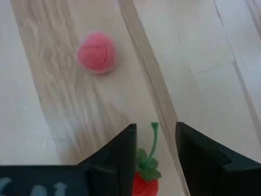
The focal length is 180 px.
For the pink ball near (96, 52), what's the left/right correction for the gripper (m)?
0.042m left
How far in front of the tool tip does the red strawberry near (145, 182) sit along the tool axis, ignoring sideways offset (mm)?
9mm
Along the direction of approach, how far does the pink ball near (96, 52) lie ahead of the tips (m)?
0.039m
